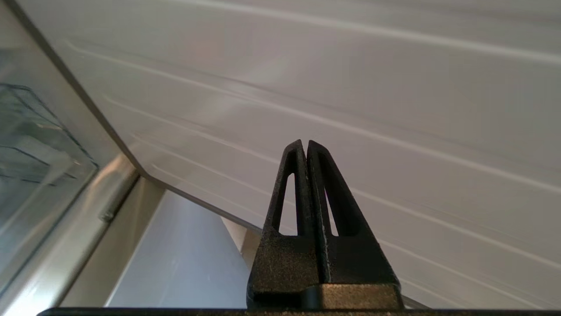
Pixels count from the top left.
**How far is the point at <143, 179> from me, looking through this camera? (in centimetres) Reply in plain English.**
The point at <143, 179> lies at roughly 45.6 centimetres from the camera.

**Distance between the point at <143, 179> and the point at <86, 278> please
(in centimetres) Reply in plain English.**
A straight line from the point at <143, 179> to the point at <86, 278> would be 15.8 centimetres long.

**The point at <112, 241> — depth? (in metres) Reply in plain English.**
The point at <112, 241> appears at a camera distance of 0.390 metres.

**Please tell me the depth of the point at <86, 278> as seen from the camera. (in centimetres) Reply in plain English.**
Measured from the camera, the point at <86, 278> is 35.7 centimetres away.

